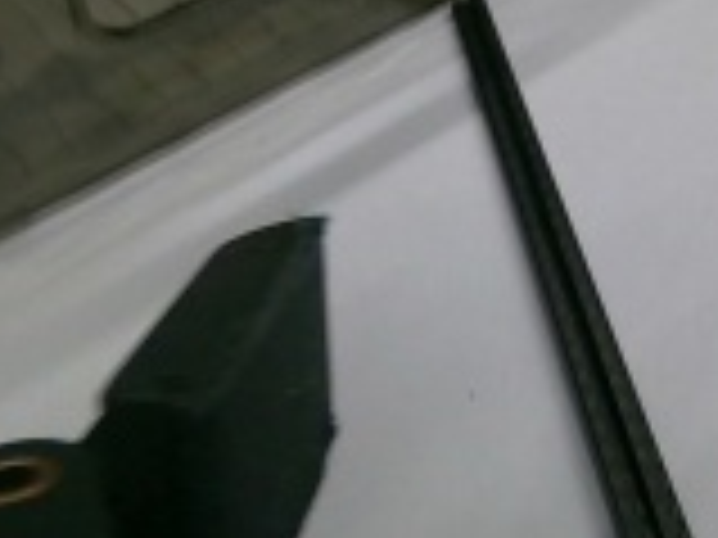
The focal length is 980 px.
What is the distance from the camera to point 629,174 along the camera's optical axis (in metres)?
0.21

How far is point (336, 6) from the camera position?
21.2 cm

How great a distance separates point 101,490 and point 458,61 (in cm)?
17.5

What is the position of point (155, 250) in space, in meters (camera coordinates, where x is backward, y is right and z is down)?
(-0.198, -0.038, -0.004)

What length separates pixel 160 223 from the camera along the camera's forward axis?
0.662 ft

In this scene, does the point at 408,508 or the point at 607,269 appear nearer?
the point at 408,508

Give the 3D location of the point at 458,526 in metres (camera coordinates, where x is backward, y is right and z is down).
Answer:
(-0.162, 0.017, 0.042)

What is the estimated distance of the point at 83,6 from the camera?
0.566 feet

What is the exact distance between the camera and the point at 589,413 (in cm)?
17.1

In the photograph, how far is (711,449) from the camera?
6.62 inches

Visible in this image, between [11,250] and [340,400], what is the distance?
0.07m

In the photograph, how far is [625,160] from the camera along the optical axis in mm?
209

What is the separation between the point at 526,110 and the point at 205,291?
0.465 ft

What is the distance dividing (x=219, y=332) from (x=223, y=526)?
1.5 centimetres

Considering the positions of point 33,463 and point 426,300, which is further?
point 426,300

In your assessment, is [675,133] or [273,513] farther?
[675,133]

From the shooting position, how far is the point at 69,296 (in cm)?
19.2
